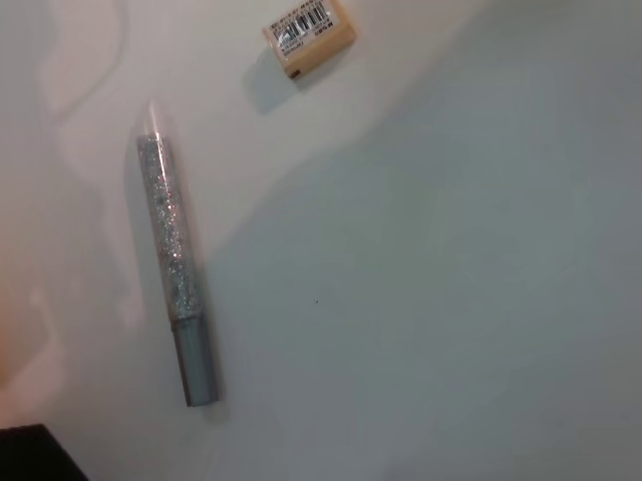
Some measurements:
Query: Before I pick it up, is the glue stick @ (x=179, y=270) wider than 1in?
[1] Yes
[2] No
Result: [2] No
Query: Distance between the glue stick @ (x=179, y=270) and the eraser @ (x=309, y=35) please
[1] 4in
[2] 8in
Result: [1] 4in
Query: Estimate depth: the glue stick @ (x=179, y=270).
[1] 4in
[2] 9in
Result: [2] 9in
